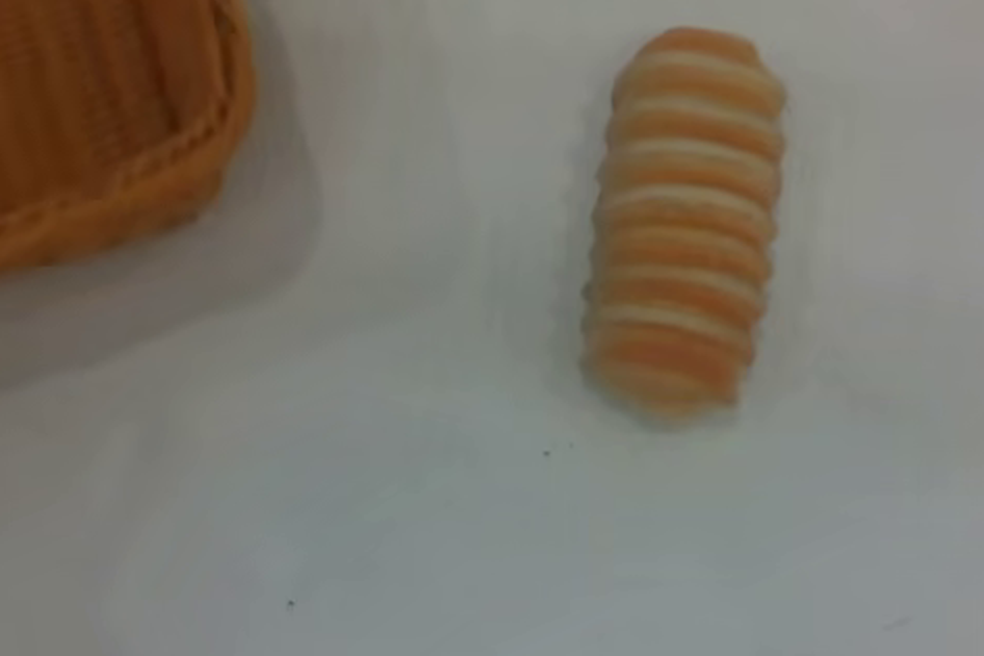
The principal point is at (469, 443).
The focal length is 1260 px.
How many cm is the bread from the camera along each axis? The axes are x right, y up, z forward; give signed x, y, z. [7.3, 7.5, 42.8]
